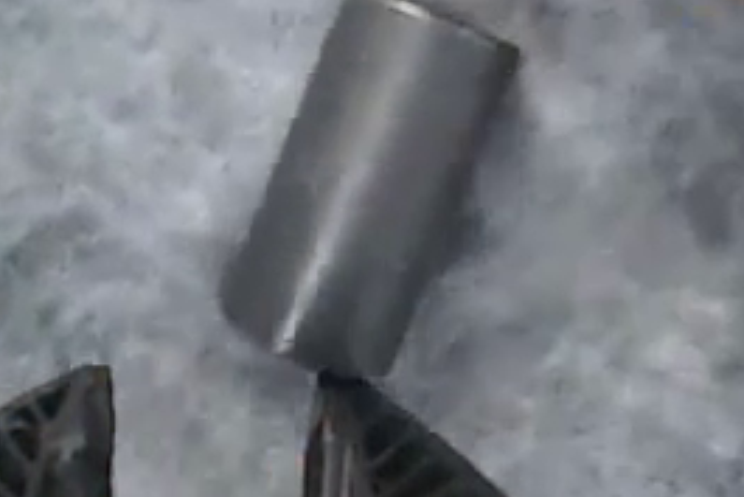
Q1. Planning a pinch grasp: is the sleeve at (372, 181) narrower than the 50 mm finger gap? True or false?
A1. True

